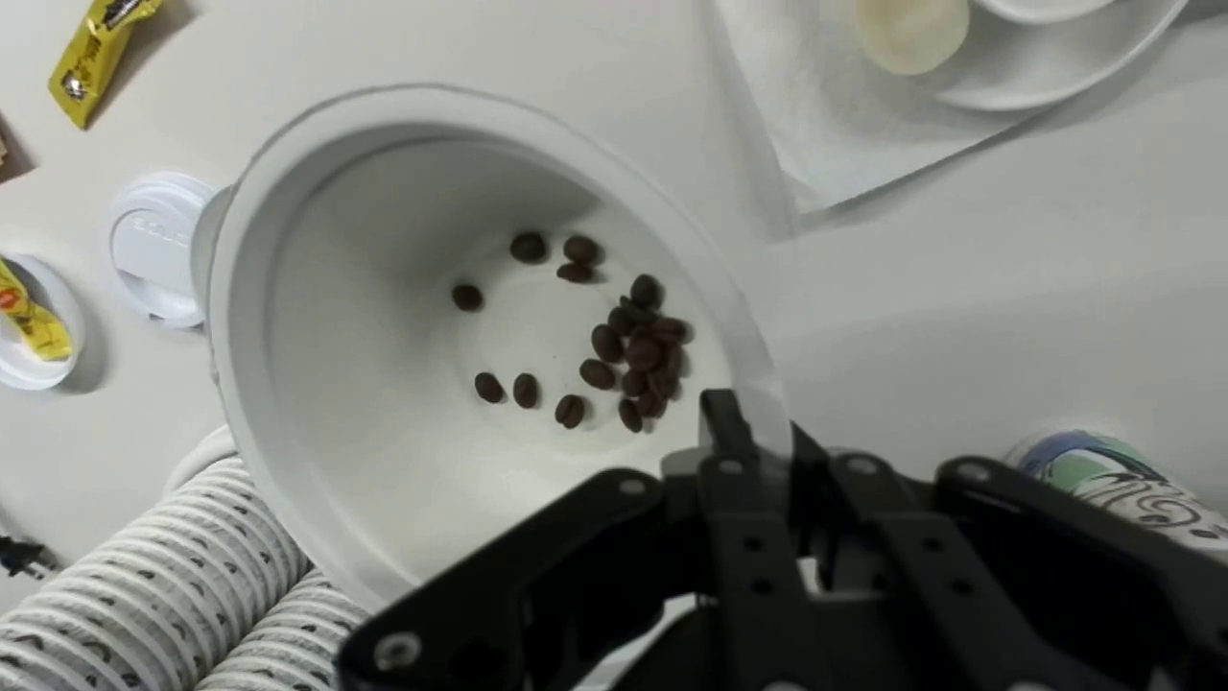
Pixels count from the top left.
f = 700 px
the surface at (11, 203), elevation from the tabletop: 0.000 meters
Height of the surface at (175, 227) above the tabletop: 0.020 meters
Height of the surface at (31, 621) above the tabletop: 0.164 meters
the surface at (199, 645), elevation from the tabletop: 0.131 meters
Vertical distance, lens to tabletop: 0.336 meters
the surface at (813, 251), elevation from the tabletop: 0.000 meters
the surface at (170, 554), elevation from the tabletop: 0.112 meters
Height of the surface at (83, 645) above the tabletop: 0.164 meters
